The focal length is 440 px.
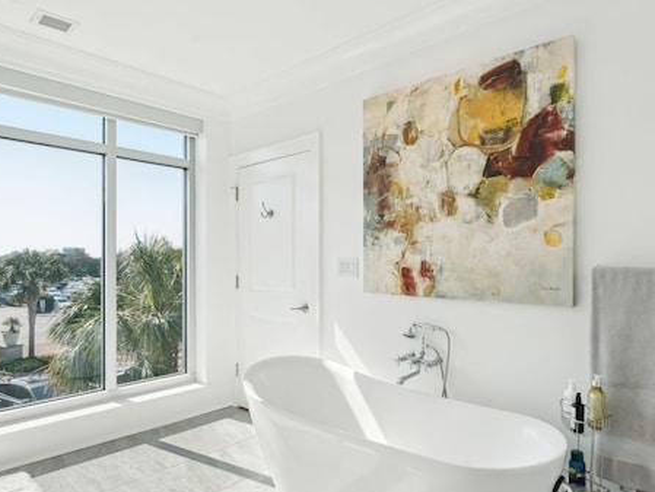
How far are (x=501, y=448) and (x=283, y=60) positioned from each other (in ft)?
8.54

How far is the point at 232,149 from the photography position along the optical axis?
388 centimetres

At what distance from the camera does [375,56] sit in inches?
106

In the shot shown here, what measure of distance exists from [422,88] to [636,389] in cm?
177

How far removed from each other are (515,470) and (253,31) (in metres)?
2.53

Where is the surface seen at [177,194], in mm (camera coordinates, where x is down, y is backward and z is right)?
(-418, -3805, -1240)

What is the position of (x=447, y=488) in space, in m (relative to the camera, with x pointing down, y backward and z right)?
(0.82, -1.45, 0.41)

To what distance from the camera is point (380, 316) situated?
2.71 metres

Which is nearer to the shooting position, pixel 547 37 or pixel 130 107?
pixel 547 37

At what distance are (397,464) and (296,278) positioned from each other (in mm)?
1866

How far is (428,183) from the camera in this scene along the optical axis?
7.94ft

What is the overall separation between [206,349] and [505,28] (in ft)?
10.1

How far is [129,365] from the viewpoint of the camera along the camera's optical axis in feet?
11.4

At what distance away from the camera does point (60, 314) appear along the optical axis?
3.17 m

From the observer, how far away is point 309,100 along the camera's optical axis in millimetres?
3176

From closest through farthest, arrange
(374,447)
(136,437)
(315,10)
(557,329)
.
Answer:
(374,447)
(557,329)
(315,10)
(136,437)

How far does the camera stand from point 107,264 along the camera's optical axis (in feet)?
11.0

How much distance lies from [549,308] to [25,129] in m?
3.31

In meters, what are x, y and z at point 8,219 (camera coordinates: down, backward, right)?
(-0.16, -2.95, -2.02)

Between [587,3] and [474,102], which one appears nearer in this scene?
[587,3]

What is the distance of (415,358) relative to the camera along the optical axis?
7.87 feet

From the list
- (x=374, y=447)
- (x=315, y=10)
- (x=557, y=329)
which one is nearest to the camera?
(x=374, y=447)

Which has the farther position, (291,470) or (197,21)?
(197,21)
